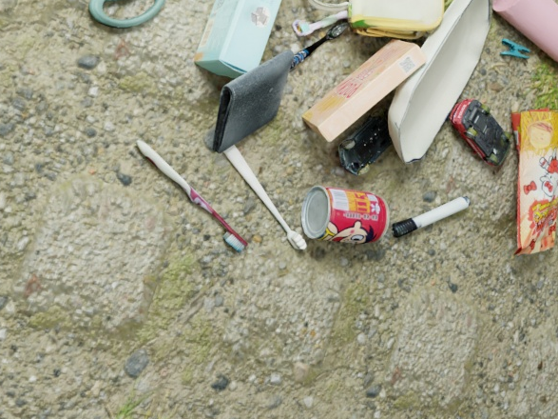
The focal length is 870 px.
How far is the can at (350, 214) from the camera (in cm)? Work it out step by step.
Edges: (301, 210), (389, 221)
Physical span across the view ~ 11.1 cm
Span in pixels = sqrt((389 - 301)**2 + (221 - 210)**2) = 89 px
Depth = focal length * physical span / span in pixels = 870 * 11.1 / 89 = 108.5 cm
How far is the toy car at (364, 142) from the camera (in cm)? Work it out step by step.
Edges: (341, 166), (387, 121)
Physical span across the view ~ 8.3 cm
Span in pixels = sqrt((387 - 341)**2 + (166 - 121)**2) = 64 px
Depth = focal length * physical span / span in pixels = 870 * 8.3 / 64 = 112.8 cm
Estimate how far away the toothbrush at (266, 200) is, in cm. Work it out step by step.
Edges: (227, 147), (304, 250)
Physical span across the view ~ 15.5 cm
Span in pixels = sqrt((304 - 227)**2 + (250 - 147)**2) = 129 px
Depth = focal length * physical span / span in pixels = 870 * 15.5 / 129 = 104.5 cm
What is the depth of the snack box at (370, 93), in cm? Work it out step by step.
Edges: (314, 131), (417, 44)
Physical span across the view ~ 16.5 cm
Span in pixels = sqrt((417 - 314)**2 + (131 - 44)**2) = 135 px
Depth = focal length * physical span / span in pixels = 870 * 16.5 / 135 = 106.3 cm
